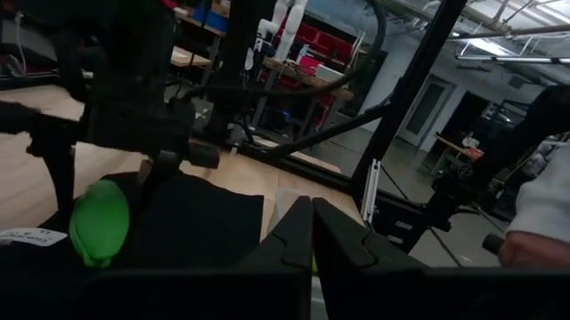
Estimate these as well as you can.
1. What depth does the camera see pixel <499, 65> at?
~189.2 inches
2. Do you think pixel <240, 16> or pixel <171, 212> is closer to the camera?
pixel <171, 212>
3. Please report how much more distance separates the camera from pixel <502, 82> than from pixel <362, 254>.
~187.9 inches
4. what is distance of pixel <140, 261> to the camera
~11.7 inches
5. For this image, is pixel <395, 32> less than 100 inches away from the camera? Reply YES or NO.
NO
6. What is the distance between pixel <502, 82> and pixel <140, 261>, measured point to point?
~240.5 inches
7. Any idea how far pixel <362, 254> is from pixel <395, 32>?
~214.4 inches
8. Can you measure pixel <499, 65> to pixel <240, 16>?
~228.6 inches
